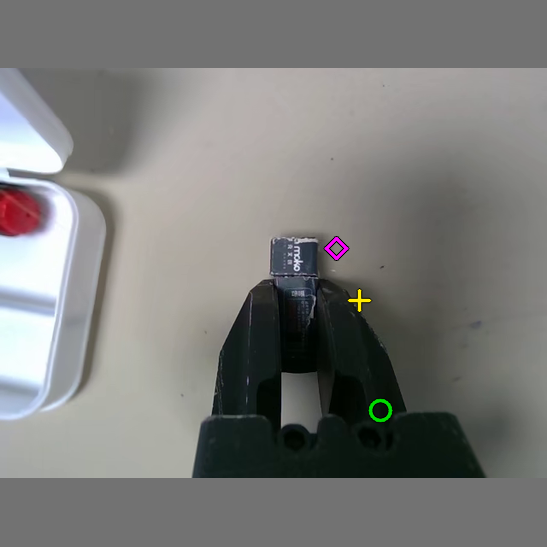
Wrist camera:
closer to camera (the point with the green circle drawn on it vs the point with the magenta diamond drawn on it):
The point with the green circle drawn on it
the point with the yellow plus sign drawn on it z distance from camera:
4.8 inches
